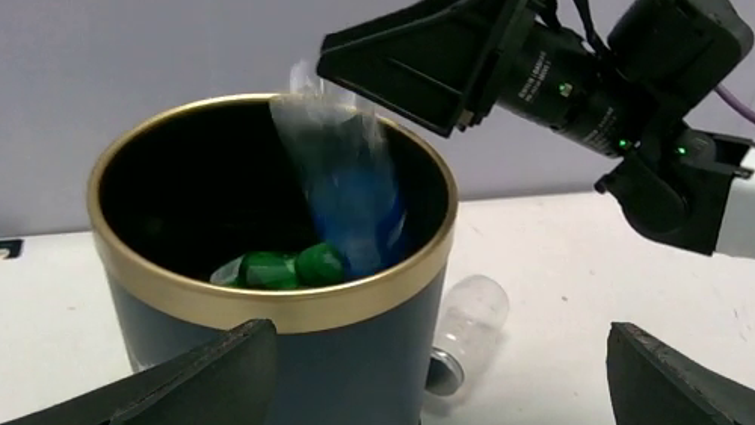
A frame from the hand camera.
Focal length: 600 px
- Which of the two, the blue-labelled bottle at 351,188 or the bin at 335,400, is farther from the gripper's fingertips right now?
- The blue-labelled bottle
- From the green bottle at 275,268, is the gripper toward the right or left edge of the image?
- Right
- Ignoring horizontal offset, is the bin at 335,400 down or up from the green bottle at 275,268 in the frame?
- Down
